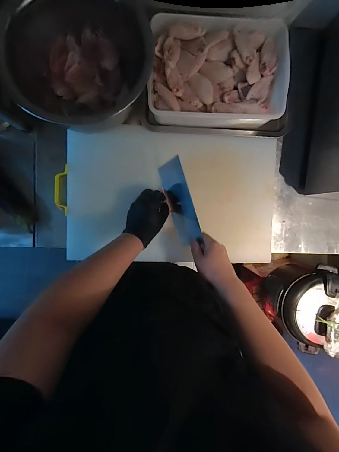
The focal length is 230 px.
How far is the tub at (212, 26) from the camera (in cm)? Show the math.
Endpoints: (149, 79), (290, 79)
True size ≈ 33.4 cm
Size in the image = 290 - 149 = 141 px
Depth = focal length · true size / size in the image = 230 · 33.4 / 141 = 54.5 cm
